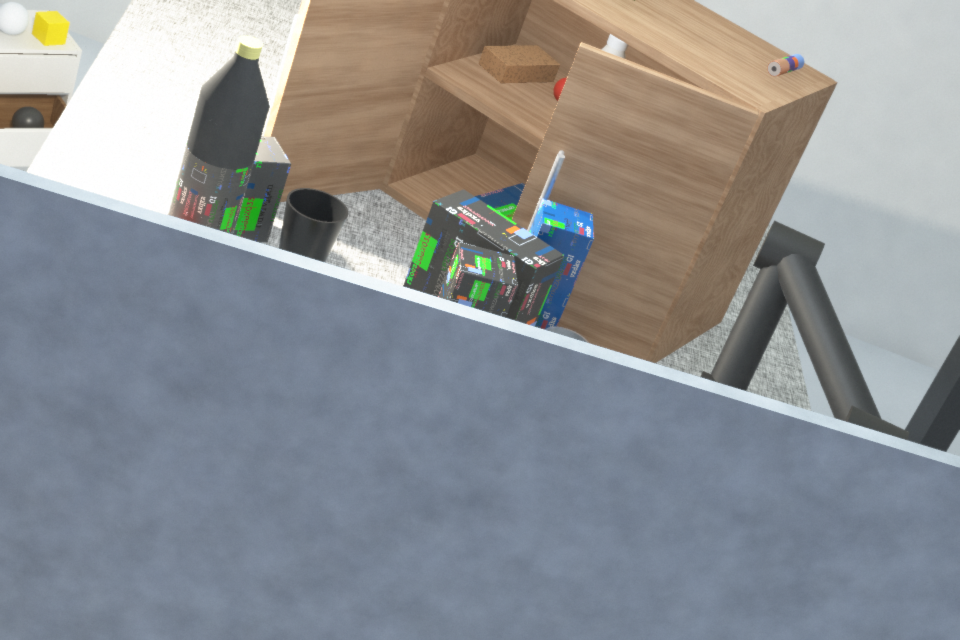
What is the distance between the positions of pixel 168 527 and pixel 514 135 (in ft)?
3.731

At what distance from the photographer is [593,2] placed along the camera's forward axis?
2.221m

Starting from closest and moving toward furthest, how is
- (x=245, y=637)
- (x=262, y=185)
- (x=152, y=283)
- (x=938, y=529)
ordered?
(x=152, y=283), (x=938, y=529), (x=245, y=637), (x=262, y=185)

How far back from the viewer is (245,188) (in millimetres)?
2113

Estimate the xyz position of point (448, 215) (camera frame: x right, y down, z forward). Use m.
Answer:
(-0.039, -0.130, 2.051)

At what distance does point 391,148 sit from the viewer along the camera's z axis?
2.436 meters

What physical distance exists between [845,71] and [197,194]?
2.593m

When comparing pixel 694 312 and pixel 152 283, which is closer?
pixel 152 283

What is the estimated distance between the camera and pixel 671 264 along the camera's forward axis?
2.202m

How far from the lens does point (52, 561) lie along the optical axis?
1.674 m

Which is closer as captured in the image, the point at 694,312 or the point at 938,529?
the point at 938,529

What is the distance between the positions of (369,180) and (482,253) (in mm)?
515

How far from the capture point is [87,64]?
14.750 feet

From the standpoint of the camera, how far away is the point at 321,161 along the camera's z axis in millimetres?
2352

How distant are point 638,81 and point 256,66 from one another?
479 millimetres

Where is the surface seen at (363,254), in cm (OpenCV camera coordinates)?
(-16.3, -9.2, 230.9)

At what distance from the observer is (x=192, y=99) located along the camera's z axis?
252.3cm
